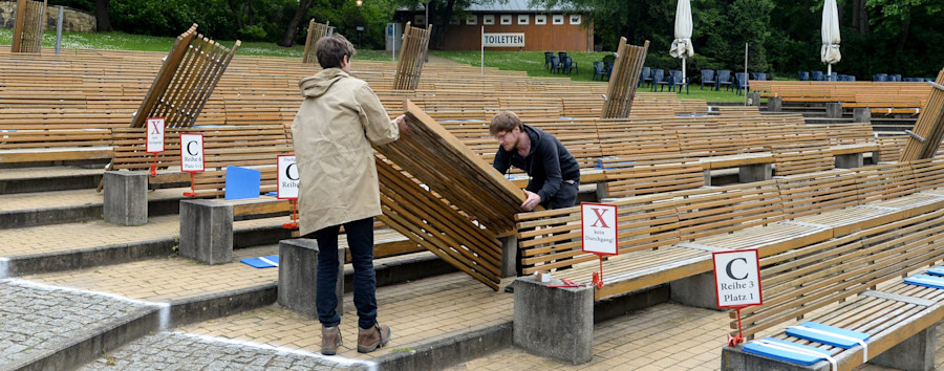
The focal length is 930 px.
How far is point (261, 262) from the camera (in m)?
7.324
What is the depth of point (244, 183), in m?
7.410
